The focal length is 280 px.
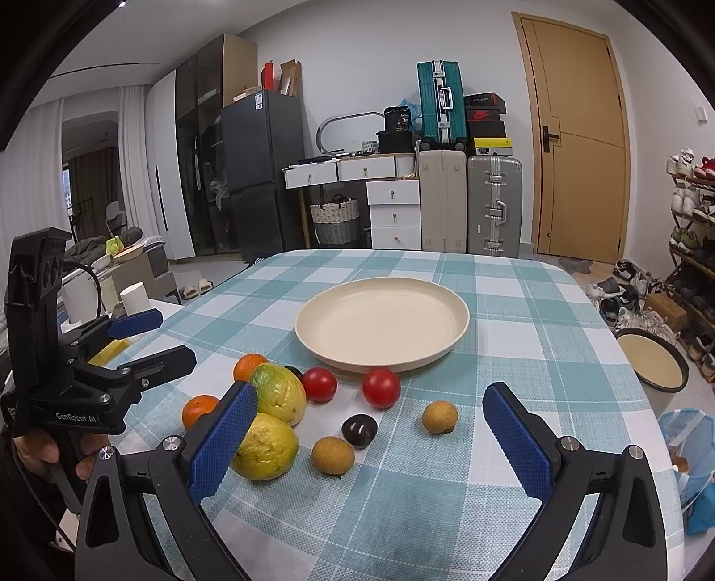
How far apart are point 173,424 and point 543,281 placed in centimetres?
56.3

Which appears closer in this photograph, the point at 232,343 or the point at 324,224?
the point at 232,343

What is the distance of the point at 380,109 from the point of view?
1909 millimetres

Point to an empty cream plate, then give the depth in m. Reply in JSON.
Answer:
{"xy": [382, 329], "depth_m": 0.319}

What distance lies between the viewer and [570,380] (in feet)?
0.684

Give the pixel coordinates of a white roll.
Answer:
[133,297]

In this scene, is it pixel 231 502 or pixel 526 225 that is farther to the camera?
pixel 526 225

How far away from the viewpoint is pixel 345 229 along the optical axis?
2.004 meters

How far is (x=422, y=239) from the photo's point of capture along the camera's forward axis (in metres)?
1.877

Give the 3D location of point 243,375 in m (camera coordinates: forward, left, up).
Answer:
(0.220, 0.113, -0.059)

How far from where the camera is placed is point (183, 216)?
2.696 m

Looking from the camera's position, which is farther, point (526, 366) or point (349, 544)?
point (526, 366)

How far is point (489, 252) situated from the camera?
67.72 inches

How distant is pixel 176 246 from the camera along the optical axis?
9.510ft

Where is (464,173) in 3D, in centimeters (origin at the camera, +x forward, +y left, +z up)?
(155.8, -61.5, 88.3)

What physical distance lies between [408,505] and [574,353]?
241mm

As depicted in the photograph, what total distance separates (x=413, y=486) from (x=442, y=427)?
47 mm

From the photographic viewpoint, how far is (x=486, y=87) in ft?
5.242

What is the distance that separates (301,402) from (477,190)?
1.780 metres

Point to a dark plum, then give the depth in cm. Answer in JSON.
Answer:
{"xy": [358, 430], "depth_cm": 17.6}
